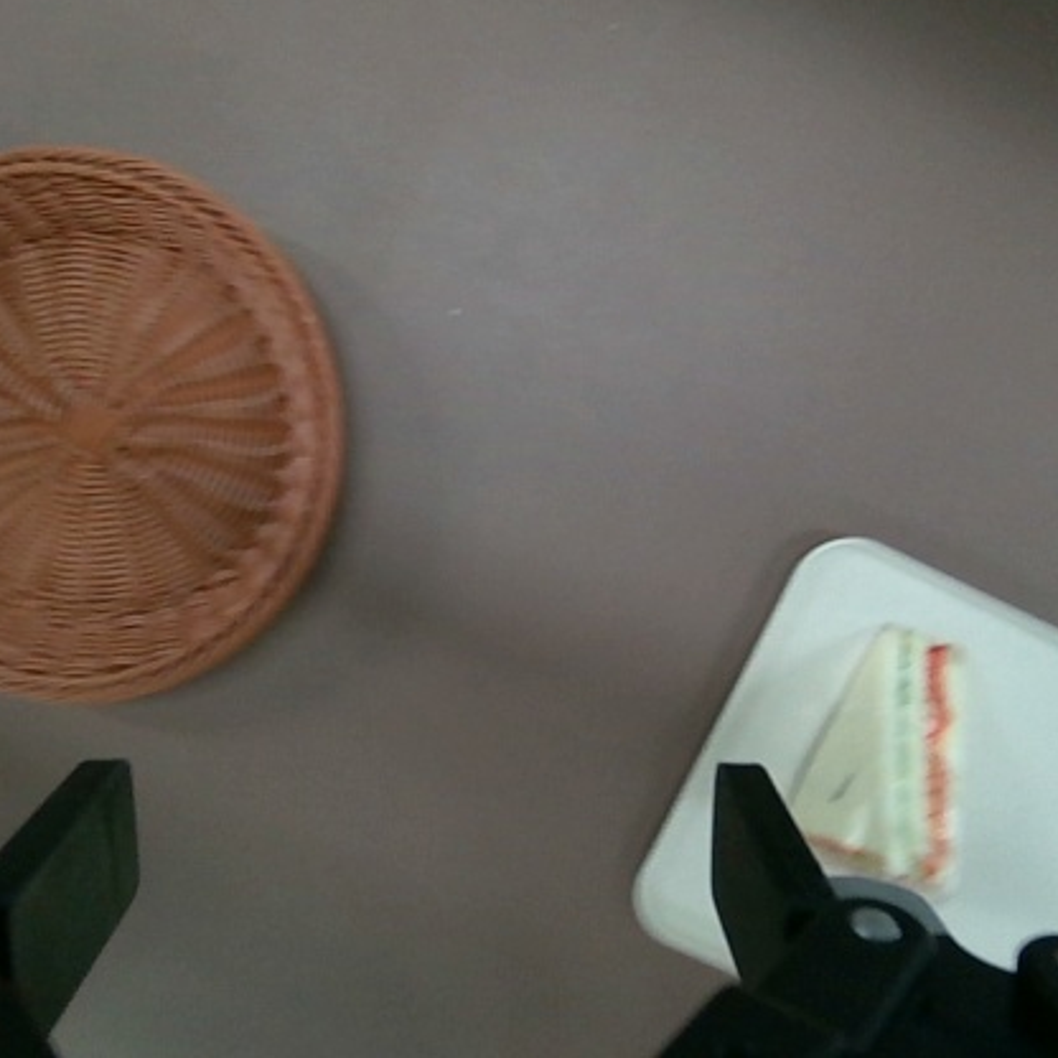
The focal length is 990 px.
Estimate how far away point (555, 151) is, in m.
0.558
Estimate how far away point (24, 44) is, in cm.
55.7
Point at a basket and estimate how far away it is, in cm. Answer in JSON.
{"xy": [72, 415], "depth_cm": 55.8}
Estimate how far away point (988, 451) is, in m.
0.568
